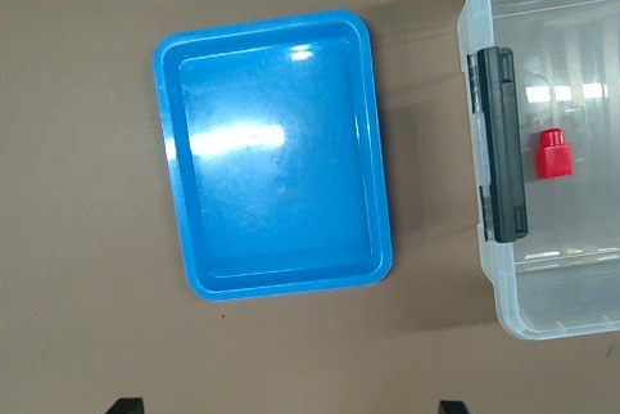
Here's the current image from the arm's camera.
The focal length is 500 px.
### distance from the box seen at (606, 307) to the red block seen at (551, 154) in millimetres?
Roughly 187 millimetres.

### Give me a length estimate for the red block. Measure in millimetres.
Roughly 58 millimetres.

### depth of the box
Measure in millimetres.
Roughly 524 millimetres.

